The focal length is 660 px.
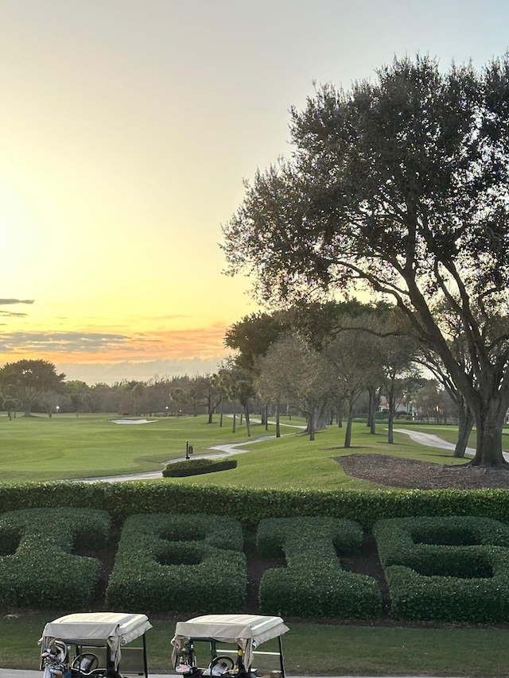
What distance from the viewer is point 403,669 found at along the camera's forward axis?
9.79 meters

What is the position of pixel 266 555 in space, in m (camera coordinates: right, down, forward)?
(0.26, 4.82, 14.69)

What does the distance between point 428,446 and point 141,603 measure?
46.3m

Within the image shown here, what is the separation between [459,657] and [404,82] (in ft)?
65.1

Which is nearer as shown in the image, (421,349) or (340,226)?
(340,226)

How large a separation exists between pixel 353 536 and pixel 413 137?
1520cm

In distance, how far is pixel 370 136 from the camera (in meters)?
23.6

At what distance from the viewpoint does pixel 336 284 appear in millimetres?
28312

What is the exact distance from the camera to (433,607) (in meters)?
12.2

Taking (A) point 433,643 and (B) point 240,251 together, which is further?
(B) point 240,251

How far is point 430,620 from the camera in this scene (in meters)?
12.2

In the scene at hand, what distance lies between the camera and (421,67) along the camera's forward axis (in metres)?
24.6

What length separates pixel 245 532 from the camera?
51.5 ft

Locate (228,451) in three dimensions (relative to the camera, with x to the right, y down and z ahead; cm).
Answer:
(-247, 1072, 6319)

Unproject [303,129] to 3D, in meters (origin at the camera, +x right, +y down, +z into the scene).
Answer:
(1.95, -8.37, 26.34)

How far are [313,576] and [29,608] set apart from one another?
549 centimetres

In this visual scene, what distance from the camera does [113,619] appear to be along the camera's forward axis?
7.80 meters

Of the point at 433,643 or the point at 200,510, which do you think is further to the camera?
the point at 200,510

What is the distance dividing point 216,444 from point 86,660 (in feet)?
216

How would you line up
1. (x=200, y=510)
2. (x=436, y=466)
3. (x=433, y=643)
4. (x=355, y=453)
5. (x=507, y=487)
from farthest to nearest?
(x=355, y=453) > (x=436, y=466) > (x=507, y=487) > (x=200, y=510) > (x=433, y=643)

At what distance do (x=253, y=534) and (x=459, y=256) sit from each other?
15.9m

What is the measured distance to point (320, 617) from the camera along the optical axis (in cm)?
1228

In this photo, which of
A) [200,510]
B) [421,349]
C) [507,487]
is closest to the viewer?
[200,510]
